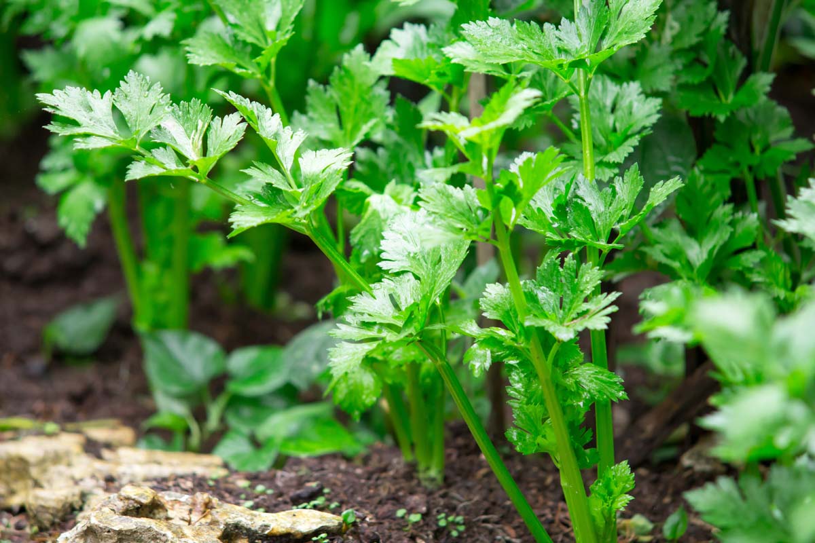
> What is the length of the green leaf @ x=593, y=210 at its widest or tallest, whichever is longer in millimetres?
About 79 millimetres, I think.
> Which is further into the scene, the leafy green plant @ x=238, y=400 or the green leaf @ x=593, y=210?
That's the leafy green plant.
